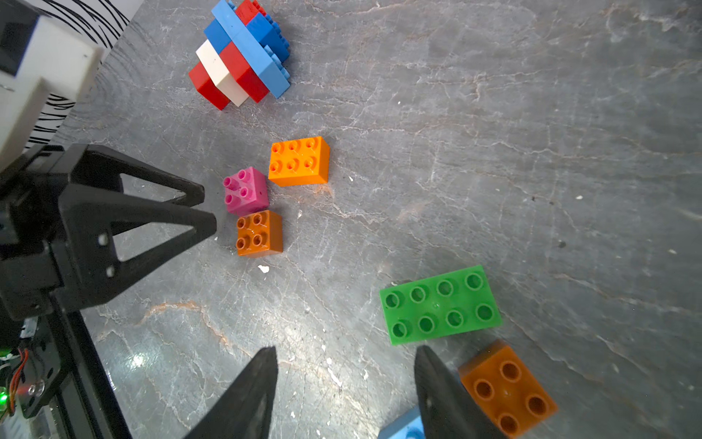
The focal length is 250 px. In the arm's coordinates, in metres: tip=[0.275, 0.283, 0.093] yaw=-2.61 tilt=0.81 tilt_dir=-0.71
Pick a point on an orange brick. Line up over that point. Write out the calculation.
Orange brick: pixel (259, 235)
Spot straight below the gripper: (384, 331)
Offset right in the image ~ -0.092 m
Offset up in the image ~ 0.065 m
Image right, in the arm's axes = (cos(yaw), sin(yaw)) = (cos(-2.61), sin(-2.61)) = (-0.862, -0.507)
Image up, in the arm's axes = (-sin(yaw), cos(yaw)) = (0.507, -0.862)
Move = offset right * image right + offset up * image up = -0.092 * (-0.862, -0.507) + 0.065 * (0.507, -0.862) = (0.112, -0.009) m
Goal = tip + move = (0.275, 0.283) + (0.112, -0.009) = (0.387, 0.274) m
Distance to move = sqrt(0.112**2 + (-0.009)**2) = 0.112 m
Lined up to begin with (within 0.02 m)? 0.112 >= 0.02, so no
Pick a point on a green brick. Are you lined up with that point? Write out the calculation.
Green brick: pixel (442, 305)
Spot straight below the gripper: (384, 331)
Offset right in the image ~ 0.039 m
Offset up in the image ~ 0.017 m
Image right, in the arm's axes = (cos(yaw), sin(yaw)) = (cos(-2.61), sin(-2.61)) = (-0.862, -0.507)
Image up, in the arm's axes = (-sin(yaw), cos(yaw)) = (0.507, -0.862)
Move = offset right * image right + offset up * image up = 0.039 * (-0.862, -0.507) + 0.017 * (0.507, -0.862) = (-0.025, -0.034) m
Goal = tip + move = (0.275, 0.283) + (-0.025, -0.034) = (0.250, 0.249) m
Distance to move = sqrt((-0.025)**2 + (-0.034)**2) = 0.042 m
Lined up (within 0.02 m)? 0.042 >= 0.02, so no
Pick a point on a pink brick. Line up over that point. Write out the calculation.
Pink brick: pixel (245, 186)
Spot straight below the gripper: (384, 331)
Offset right in the image ~ -0.111 m
Offset up in the image ~ 0.106 m
Image right, in the arm's axes = (cos(yaw), sin(yaw)) = (cos(-2.61), sin(-2.61)) = (-0.862, -0.507)
Image up, in the arm's axes = (-sin(yaw), cos(yaw)) = (0.507, -0.862)
Move = offset right * image right + offset up * image up = -0.111 * (-0.862, -0.507) + 0.106 * (0.507, -0.862) = (0.149, -0.035) m
Goal = tip + move = (0.275, 0.283) + (0.149, -0.035) = (0.424, 0.248) m
Distance to move = sqrt(0.149**2 + (-0.035)**2) = 0.153 m
Lined up to begin with (within 0.02 m)? 0.153 >= 0.02, so no
